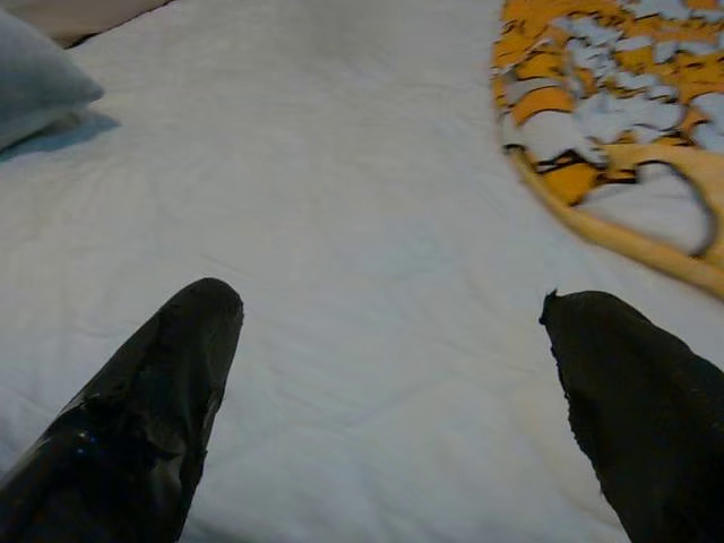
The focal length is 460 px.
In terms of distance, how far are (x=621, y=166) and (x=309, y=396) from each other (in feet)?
1.17

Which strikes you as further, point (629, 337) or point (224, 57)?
point (224, 57)

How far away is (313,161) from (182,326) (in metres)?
0.45

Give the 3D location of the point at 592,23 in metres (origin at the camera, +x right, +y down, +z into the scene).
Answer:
(0.437, -0.462, 0.849)

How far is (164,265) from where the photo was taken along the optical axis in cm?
38.5

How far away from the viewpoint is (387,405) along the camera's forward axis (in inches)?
11.83

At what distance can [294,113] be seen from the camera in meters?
0.59

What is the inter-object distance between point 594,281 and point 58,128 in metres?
0.60

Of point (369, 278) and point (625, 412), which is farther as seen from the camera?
point (369, 278)

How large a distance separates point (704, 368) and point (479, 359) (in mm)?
264

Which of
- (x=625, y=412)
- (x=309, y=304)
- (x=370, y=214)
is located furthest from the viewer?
(x=370, y=214)

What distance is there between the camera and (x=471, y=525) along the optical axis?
263mm

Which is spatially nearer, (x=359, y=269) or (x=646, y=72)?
(x=359, y=269)

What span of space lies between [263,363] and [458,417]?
0.454ft

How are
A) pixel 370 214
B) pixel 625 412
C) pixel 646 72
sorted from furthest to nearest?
1. pixel 646 72
2. pixel 370 214
3. pixel 625 412

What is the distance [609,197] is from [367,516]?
34.0 cm

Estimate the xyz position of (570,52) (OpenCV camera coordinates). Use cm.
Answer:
(33.5, -34.4, 71.8)

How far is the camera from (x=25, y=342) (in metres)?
0.33

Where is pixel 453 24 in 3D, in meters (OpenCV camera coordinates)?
(0.180, -0.473, 0.874)

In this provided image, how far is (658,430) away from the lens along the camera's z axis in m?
0.07

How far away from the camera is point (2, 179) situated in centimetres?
45.6

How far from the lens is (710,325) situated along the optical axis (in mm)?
342

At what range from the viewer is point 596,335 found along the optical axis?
8.5 centimetres
